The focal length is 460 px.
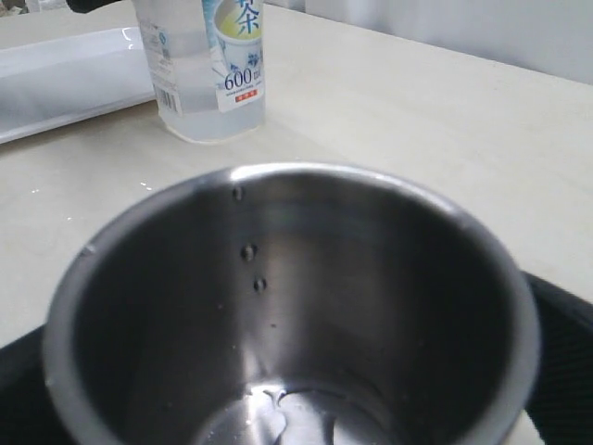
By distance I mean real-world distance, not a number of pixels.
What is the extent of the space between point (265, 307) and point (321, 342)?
20mm

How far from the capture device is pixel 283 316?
0.405ft

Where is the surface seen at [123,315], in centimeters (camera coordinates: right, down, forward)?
(-3.2, 2.1, 8.5)

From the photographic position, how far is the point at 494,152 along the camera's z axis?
0.277 metres

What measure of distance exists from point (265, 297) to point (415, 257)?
0.041m

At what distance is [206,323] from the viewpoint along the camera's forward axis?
112 mm

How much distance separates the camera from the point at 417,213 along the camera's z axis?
0.311 feet

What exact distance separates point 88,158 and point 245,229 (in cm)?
20.2

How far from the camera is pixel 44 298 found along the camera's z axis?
0.585 feet

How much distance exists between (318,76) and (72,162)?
8.39 inches

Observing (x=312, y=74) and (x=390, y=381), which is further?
(x=312, y=74)

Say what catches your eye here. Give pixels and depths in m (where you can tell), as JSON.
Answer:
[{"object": "little water", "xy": [278, 423]}, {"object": "cup", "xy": [167, 277], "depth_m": 0.096}, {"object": "tabletop", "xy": [140, 185], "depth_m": 0.246}]

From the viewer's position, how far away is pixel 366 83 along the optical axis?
0.378 m

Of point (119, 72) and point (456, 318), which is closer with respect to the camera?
point (456, 318)

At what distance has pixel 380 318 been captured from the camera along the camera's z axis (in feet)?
0.378

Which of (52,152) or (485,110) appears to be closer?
(52,152)

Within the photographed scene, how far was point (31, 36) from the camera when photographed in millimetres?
504

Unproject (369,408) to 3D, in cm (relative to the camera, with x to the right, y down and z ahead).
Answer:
(2.1, 5.8, 13.0)
